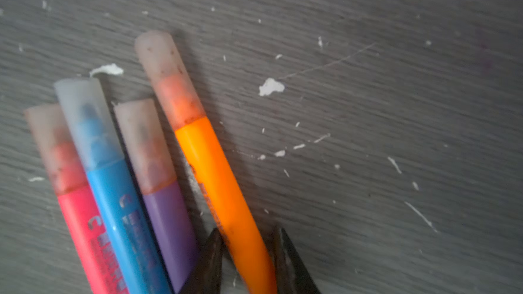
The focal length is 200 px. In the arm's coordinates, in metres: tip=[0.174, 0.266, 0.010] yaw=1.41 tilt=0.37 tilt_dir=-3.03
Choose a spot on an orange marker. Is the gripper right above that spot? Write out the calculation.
Orange marker: pixel (156, 50)
Going straight down, the gripper lands at: (248, 237)
Error right in the picture ~ -0.036 m
Error up in the picture ~ 0.079 m
Picture right, in the arm's axes = (cos(yaw), sin(yaw)) = (cos(1.41), sin(1.41)) = (0.160, 0.987)
Picture up, in the arm's axes = (-sin(yaw), cos(yaw)) = (-0.987, 0.160)
Move = error right * picture right + error up * picture up = -0.036 * (0.160, 0.987) + 0.079 * (-0.987, 0.160) = (-0.084, -0.023) m
Goal = tip + move = (0.174, 0.266) + (-0.084, -0.023) = (0.090, 0.243) m
Distance to move = sqrt((-0.084)**2 + (-0.023)**2) = 0.087 m
Lined up (within 0.02 m)? 0.087 >= 0.02, so no
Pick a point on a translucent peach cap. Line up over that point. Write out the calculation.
Translucent peach cap: pixel (137, 115)
Going straight down, the gripper lands at: (248, 237)
Error right in the picture ~ -0.044 m
Error up in the picture ~ 0.055 m
Picture right, in the arm's axes = (cos(yaw), sin(yaw)) = (cos(1.41), sin(1.41)) = (0.160, 0.987)
Picture up, in the arm's axes = (-sin(yaw), cos(yaw)) = (-0.987, 0.160)
Move = error right * picture right + error up * picture up = -0.044 * (0.160, 0.987) + 0.055 * (-0.987, 0.160) = (-0.061, -0.035) m
Goal = tip + move = (0.174, 0.266) + (-0.061, -0.035) = (0.113, 0.231) m
Distance to move = sqrt((-0.061)**2 + (-0.035)**2) = 0.070 m
Lined up before moving (within 0.02 m)? 0.070 >= 0.02, so no
